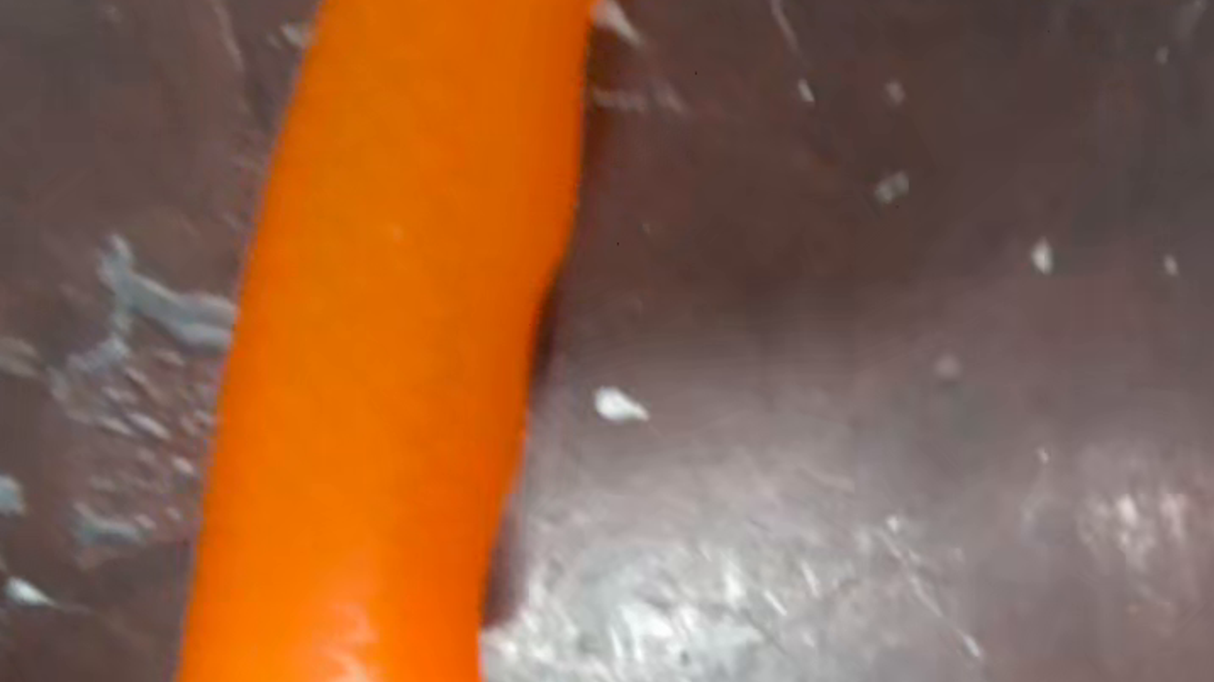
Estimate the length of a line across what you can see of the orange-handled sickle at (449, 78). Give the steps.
Physical size ≈ 2.5 cm
Endpoints: (309, 54), (583, 102)
Size in the image = √((583 − 309)² + (102 − 54)²) = 278 px
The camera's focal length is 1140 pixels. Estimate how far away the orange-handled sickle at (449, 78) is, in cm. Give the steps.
Depth = focal length × physical size / size in the image = 1140 × 2.5 / 278 = 10.3 cm
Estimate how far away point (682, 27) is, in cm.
11.5
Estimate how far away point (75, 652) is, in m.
0.140
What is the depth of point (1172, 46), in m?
0.115
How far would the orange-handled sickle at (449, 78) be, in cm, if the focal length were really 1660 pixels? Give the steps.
Depth = focal length × physical size / size in the image = 1660 × 2.5 / 278 = 14.9 cm
